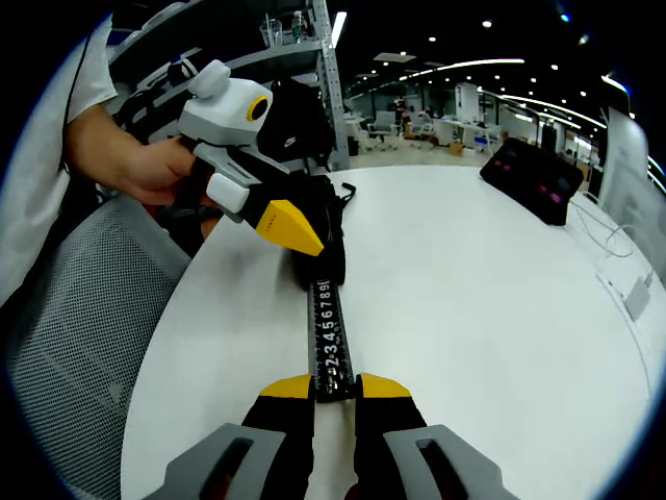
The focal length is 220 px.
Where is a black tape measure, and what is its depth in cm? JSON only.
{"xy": [331, 361], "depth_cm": 11.8}
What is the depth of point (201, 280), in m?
0.23
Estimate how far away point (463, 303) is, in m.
0.16
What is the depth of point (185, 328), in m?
0.17
